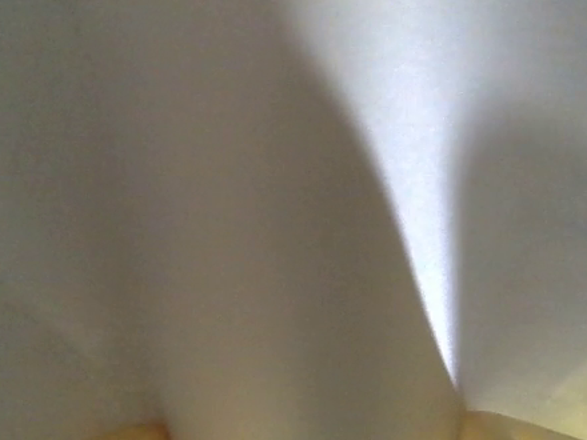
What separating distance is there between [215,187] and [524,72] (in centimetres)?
4.8

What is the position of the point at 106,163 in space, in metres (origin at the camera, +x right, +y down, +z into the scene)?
(-0.028, -0.008, 0.079)

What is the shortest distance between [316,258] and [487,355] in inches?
1.34

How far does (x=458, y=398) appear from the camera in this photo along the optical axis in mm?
88

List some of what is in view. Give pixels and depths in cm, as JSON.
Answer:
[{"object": "sheet", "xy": [272, 171], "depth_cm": 7.9}]

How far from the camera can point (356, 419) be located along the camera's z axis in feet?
0.294

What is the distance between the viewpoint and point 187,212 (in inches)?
3.19

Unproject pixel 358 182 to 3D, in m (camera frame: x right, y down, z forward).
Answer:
(0.010, -0.006, 0.080)

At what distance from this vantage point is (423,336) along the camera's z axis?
8.6cm

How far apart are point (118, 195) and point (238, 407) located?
4.1 cm

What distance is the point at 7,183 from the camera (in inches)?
3.16

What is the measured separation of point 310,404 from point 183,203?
0.041 meters

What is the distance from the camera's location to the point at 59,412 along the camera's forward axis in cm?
9.0

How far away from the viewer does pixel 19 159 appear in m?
0.079

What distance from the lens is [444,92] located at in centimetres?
7.6
